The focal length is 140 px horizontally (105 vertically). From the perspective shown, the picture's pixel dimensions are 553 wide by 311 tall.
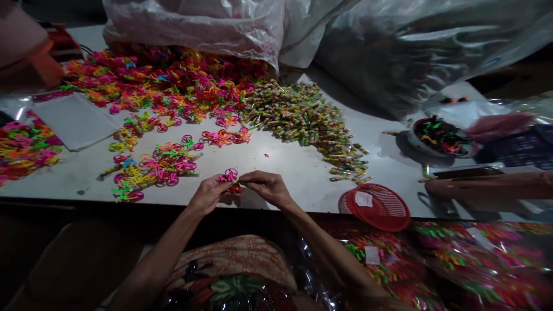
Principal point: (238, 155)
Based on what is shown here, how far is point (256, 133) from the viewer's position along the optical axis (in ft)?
1.49

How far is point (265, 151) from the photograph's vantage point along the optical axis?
0.42 metres

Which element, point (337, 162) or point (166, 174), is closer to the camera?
point (166, 174)

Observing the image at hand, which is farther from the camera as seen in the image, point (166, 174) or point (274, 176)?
point (166, 174)

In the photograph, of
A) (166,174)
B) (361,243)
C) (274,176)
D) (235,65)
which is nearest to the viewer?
(274,176)

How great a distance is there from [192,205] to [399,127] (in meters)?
0.81

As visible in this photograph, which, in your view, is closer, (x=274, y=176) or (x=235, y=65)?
(x=274, y=176)

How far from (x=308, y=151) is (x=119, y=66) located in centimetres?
78.1

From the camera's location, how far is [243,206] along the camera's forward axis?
0.34 meters

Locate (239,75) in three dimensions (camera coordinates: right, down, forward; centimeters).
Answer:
(0.2, -39.6, 51.0)

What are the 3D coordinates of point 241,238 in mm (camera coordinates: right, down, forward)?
(7, 271, 338)

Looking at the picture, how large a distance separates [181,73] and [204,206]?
0.56 meters

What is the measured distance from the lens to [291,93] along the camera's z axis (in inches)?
17.75

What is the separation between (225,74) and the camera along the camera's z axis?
1.660ft

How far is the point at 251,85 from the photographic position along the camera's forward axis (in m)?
0.49

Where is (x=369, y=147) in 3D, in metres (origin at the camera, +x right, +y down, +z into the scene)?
(0.462, -0.038, 0.486)

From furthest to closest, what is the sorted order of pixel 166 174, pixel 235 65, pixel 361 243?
pixel 235 65 → pixel 361 243 → pixel 166 174

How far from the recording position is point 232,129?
0.45m

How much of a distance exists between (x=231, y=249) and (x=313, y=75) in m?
0.96

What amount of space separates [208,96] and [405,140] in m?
0.72

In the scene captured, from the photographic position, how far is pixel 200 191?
0.28 metres

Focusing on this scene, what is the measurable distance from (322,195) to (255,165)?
8.43 inches

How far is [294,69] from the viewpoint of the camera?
65.2cm
